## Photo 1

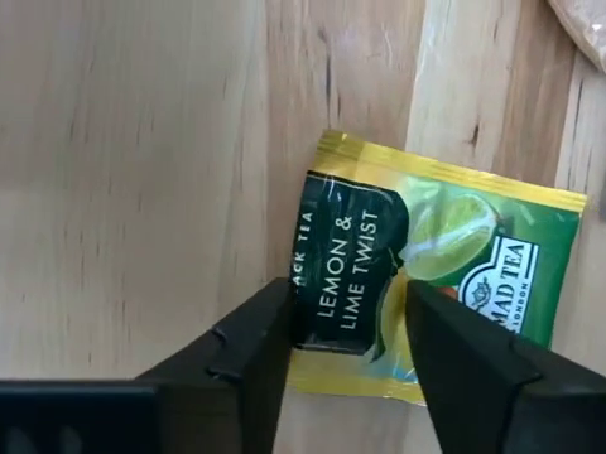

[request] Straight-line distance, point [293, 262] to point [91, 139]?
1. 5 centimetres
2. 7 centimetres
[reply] 1. 5 centimetres
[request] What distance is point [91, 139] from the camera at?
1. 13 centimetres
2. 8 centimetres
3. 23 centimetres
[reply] 2. 8 centimetres
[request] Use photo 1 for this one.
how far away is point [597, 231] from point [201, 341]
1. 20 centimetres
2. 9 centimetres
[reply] 2. 9 centimetres
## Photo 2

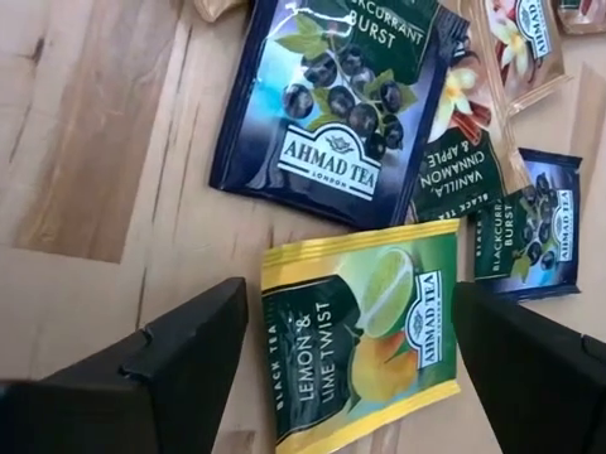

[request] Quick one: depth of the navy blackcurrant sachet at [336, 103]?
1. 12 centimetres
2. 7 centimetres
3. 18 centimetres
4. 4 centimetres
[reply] 1. 12 centimetres
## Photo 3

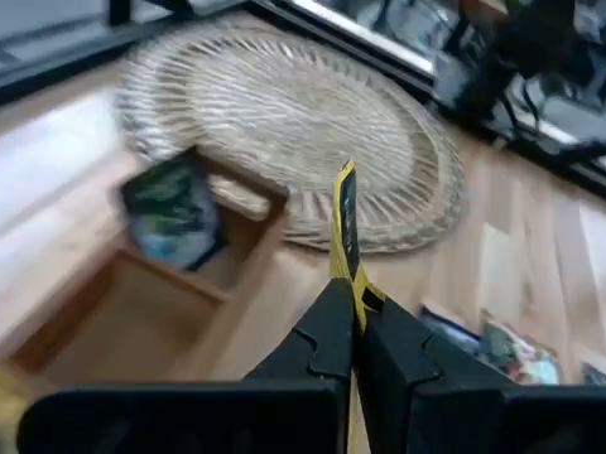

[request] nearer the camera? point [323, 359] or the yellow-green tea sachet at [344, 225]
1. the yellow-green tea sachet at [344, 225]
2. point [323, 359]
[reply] 2. point [323, 359]
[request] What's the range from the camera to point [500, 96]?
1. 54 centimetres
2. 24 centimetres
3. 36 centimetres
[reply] 1. 54 centimetres
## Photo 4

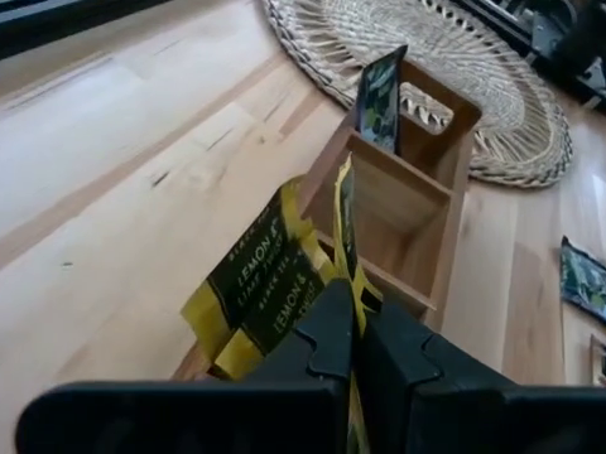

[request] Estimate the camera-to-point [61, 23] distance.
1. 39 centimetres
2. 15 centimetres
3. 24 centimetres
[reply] 3. 24 centimetres
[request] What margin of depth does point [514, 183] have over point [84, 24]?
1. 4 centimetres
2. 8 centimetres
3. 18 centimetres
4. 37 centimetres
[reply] 2. 8 centimetres
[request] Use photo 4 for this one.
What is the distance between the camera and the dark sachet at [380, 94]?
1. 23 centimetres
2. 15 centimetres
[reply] 1. 23 centimetres
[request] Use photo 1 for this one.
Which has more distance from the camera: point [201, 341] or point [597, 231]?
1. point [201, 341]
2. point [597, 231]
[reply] 2. point [597, 231]
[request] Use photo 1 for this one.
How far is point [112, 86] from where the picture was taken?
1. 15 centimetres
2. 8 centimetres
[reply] 2. 8 centimetres
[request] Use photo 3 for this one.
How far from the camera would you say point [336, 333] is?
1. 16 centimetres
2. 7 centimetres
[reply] 2. 7 centimetres
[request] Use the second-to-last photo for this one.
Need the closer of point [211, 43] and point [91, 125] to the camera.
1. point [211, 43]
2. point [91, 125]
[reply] 2. point [91, 125]
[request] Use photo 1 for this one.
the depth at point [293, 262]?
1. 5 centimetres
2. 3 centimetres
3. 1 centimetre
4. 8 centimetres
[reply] 4. 8 centimetres
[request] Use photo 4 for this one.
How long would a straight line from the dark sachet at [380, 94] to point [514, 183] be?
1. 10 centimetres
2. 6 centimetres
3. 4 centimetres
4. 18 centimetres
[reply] 4. 18 centimetres
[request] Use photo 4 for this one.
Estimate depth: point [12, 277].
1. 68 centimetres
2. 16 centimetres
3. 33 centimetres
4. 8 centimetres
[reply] 2. 16 centimetres
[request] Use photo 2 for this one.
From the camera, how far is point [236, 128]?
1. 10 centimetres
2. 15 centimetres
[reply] 1. 10 centimetres
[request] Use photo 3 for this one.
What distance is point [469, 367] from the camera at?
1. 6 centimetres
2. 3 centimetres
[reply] 1. 6 centimetres
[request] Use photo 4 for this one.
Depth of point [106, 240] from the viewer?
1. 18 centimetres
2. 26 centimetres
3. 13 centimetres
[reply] 1. 18 centimetres
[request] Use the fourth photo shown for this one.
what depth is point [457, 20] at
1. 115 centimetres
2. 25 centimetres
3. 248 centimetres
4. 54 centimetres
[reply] 4. 54 centimetres
